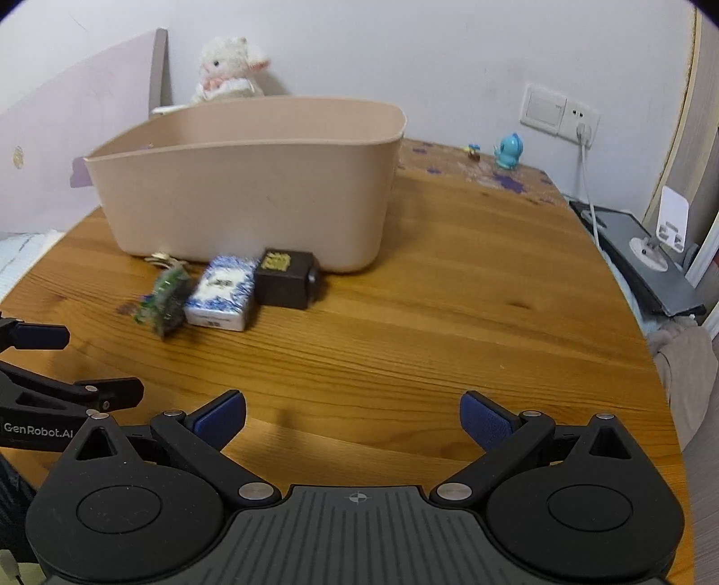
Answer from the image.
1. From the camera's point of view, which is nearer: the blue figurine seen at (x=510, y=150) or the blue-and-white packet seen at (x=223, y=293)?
The blue-and-white packet, it seems.
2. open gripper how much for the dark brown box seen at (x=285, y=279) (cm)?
Approximately 4.8 cm.
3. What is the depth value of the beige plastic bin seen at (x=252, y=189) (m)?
The depth is 0.213 m.
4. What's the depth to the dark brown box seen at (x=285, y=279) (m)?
0.233 m from the camera.
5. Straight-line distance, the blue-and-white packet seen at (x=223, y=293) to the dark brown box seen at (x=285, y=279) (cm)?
Roughly 4.7 cm in a straight line.
